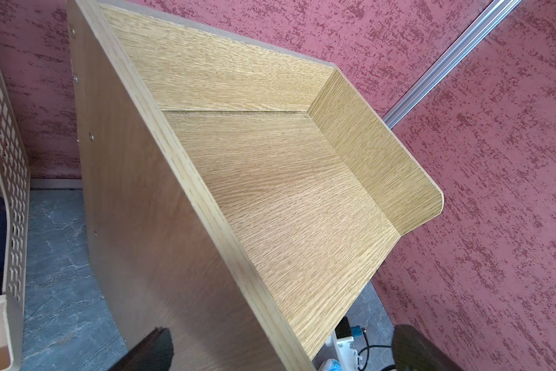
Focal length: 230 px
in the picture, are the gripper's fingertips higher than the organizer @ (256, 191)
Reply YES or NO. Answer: NO
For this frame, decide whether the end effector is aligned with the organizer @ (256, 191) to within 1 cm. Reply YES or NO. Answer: NO
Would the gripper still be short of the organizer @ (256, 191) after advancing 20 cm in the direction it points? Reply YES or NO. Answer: NO
